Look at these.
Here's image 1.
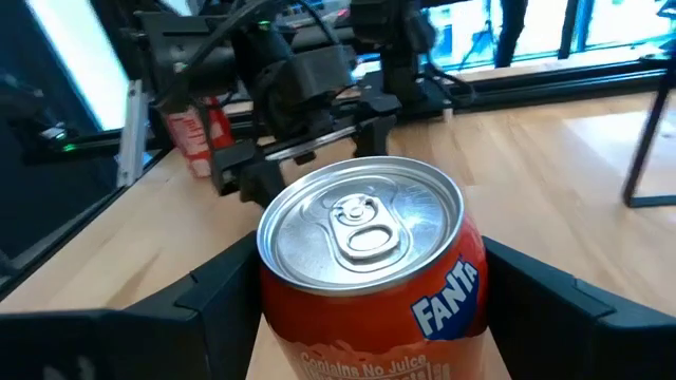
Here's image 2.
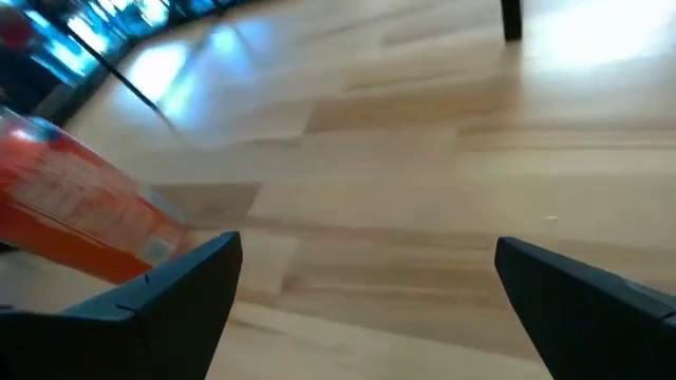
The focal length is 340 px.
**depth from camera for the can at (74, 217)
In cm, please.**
18.2 centimetres

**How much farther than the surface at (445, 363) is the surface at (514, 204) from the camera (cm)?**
2.6 centimetres

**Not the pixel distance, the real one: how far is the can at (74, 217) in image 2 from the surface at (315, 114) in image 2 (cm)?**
17.4 centimetres

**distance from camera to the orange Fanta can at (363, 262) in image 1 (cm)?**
7.4 centimetres

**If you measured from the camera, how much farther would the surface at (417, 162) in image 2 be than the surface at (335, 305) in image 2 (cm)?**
2.9 centimetres

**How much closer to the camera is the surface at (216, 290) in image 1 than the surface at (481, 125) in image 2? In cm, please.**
13.6 centimetres

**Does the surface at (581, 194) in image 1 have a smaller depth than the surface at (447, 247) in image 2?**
no

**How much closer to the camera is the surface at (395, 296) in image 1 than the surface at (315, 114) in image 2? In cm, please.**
21.1 centimetres

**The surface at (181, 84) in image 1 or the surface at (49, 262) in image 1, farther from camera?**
the surface at (49, 262) in image 1

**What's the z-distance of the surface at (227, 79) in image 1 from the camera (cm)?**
29.2 centimetres

